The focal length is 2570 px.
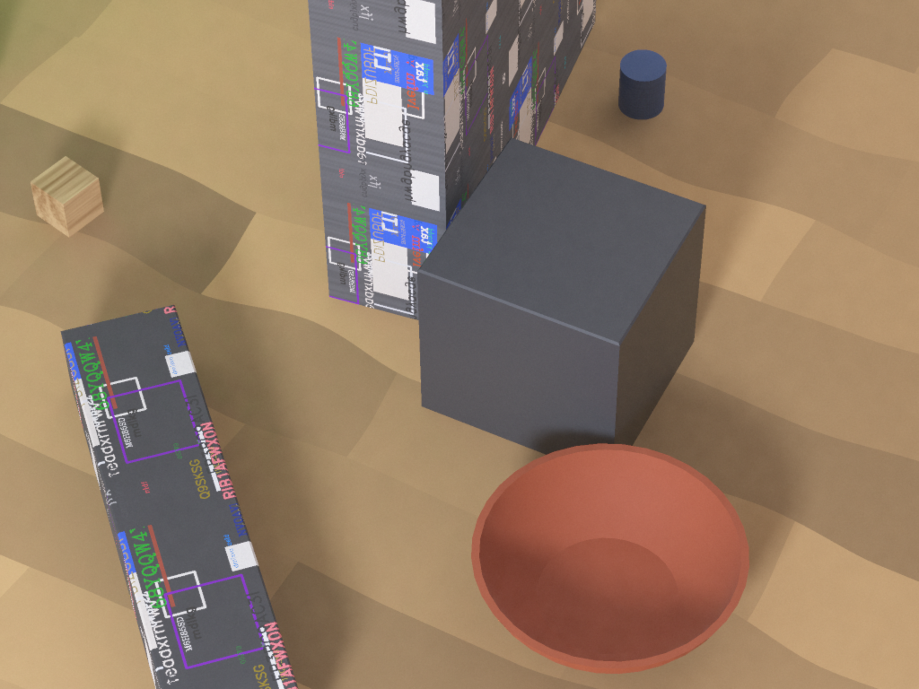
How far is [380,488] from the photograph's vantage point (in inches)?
39.77

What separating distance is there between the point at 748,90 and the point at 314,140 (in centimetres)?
19.7

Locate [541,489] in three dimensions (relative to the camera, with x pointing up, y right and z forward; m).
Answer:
(-0.055, 0.031, 0.981)

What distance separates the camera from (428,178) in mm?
1000

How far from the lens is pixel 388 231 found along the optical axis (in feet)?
3.386

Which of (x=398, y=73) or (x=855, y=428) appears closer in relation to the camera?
(x=398, y=73)

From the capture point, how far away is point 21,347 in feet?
3.478

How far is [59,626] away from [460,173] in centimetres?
23.6

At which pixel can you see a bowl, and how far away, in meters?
(609, 557), 0.982 meters

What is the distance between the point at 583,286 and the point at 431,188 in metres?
0.078

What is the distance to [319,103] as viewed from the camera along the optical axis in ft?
3.250

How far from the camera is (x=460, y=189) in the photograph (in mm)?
1025

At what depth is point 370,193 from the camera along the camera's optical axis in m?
1.019

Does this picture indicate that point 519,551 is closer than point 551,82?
Yes

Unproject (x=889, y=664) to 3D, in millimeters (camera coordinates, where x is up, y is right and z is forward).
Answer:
(-119, 160, 954)

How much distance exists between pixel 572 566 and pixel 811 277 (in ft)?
0.606

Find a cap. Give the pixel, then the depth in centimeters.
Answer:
[642,84], 112.8 centimeters

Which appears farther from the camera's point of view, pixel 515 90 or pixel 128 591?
pixel 515 90

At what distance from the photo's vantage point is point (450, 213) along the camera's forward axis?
1020 mm
